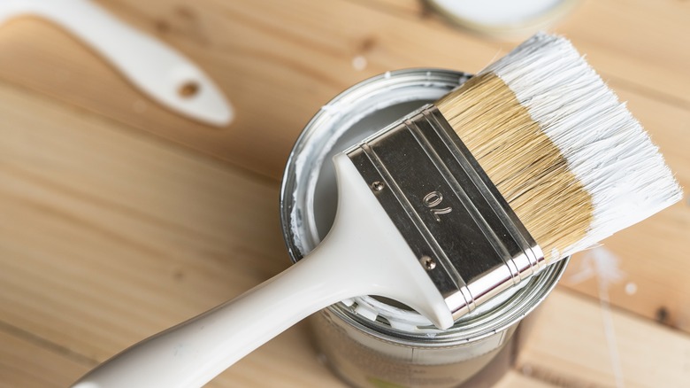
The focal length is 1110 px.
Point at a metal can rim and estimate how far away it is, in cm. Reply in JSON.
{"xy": [380, 329], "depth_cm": 41.0}
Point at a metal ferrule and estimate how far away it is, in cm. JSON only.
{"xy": [447, 209], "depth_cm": 39.4}
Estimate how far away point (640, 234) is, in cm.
52.5
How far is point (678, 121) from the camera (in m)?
0.54
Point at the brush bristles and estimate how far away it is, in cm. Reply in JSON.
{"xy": [560, 145], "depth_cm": 40.1}
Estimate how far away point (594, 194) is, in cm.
39.3
